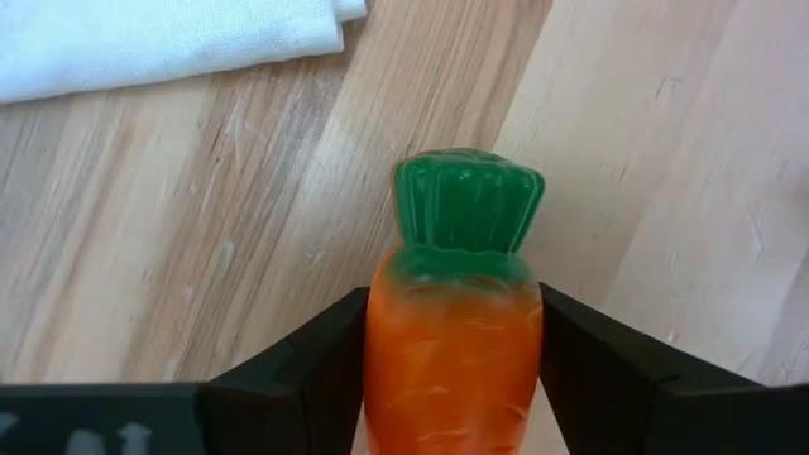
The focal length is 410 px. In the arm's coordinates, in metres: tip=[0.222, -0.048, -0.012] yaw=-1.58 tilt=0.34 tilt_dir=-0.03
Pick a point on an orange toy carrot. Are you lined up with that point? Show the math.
Orange toy carrot: pixel (454, 341)
Going straight down, the gripper lands at: (446, 303)
Gap right in the image: about -0.001 m
Gap up in the image: about -0.002 m
Image right, in the arm's axes = (cos(yaw), sin(yaw)) = (cos(-1.58), sin(-1.58)) = (-0.009, -1.000)
Image up, in the arm's axes = (-sin(yaw), cos(yaw)) = (1.000, -0.009)
Move = gap right * image right + gap up * image up = -0.001 * (-0.009, -1.000) + (-0.002) * (1.000, -0.009) = (-0.002, 0.001) m
Target = tip + move = (0.222, -0.048) + (-0.002, 0.001) = (0.220, -0.047) m
Distance to move = sqrt((-0.002)^2 + 0.001^2) = 0.002 m
Lined up (within 0.02 m)? 0.002 < 0.02, so yes
